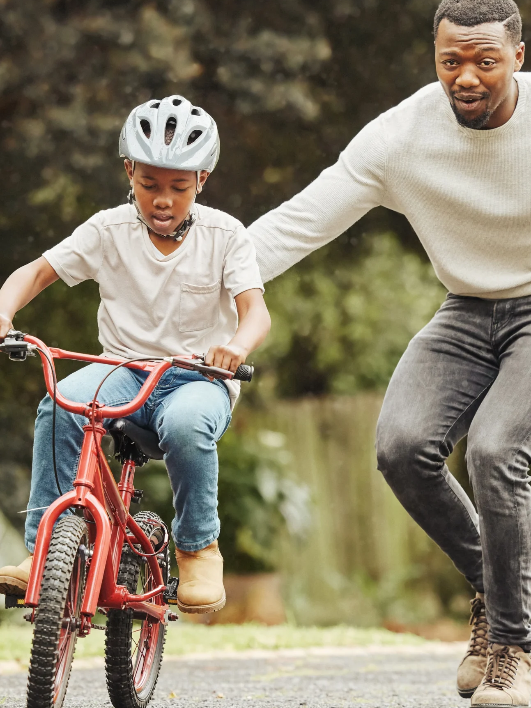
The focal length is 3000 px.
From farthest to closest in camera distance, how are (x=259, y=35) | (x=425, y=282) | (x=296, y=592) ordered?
(x=425, y=282) > (x=296, y=592) > (x=259, y=35)

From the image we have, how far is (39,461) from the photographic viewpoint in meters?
8.83

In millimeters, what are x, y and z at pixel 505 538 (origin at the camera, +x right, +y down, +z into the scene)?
(713, 549, 8918)

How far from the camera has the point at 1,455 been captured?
20.6 metres

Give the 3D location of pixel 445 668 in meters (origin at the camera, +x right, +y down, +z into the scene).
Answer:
(0.85, 1.49, 14.19)

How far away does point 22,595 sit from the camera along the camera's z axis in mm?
8551

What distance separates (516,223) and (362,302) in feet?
70.9

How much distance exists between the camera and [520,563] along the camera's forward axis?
902 cm

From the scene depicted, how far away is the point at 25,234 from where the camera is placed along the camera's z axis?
21029mm

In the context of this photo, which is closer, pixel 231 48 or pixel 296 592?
pixel 231 48

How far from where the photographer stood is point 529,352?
29.7ft

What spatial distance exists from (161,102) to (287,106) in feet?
34.8

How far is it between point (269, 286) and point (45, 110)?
577cm

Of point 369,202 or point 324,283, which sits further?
point 324,283

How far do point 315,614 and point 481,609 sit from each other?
14.9m

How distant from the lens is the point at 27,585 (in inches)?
315

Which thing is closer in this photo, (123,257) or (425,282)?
(123,257)

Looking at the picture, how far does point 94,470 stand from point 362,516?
17966 mm

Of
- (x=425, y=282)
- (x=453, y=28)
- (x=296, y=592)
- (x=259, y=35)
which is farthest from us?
(x=425, y=282)

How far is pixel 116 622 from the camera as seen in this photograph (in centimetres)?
884

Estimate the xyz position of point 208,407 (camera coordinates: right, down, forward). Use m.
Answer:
(-0.17, 0.15, 8.66)

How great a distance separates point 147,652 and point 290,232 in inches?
56.1

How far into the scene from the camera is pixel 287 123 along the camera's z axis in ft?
70.2
